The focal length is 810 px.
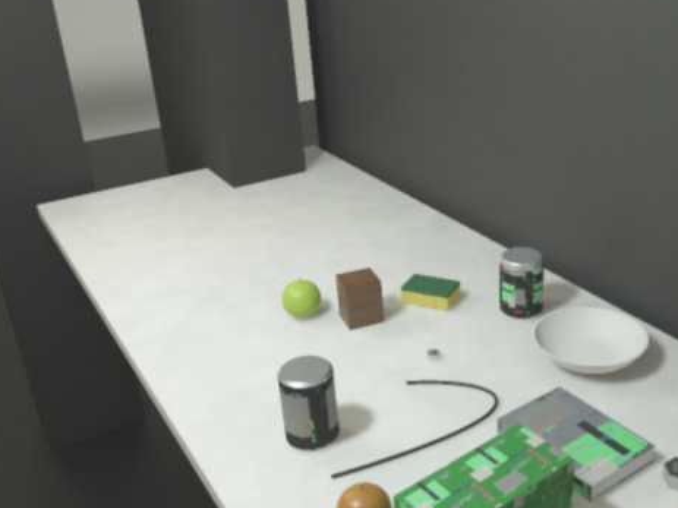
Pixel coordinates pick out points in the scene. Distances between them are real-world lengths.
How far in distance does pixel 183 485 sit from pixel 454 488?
1.461 metres

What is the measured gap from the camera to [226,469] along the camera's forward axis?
110.1 cm

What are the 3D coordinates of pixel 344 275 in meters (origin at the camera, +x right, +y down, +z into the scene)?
(0.011, 0.038, 1.402)

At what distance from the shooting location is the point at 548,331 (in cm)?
128.5

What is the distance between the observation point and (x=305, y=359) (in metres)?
1.119

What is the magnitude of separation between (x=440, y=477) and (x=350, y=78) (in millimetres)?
1389

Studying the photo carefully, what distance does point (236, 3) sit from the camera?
192.3 cm

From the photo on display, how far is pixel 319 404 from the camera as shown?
3.554 feet

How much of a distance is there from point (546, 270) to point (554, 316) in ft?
0.919

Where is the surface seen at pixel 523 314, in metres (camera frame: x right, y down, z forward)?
(0.314, 0.103, 1.361)

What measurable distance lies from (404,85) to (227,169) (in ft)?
1.679

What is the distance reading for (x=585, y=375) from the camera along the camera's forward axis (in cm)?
120.3

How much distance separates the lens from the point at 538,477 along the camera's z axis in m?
0.881

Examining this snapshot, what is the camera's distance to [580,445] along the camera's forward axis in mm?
1023

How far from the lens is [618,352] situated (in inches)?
48.92

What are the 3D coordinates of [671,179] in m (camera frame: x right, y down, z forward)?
(0.518, -0.117, 1.214)
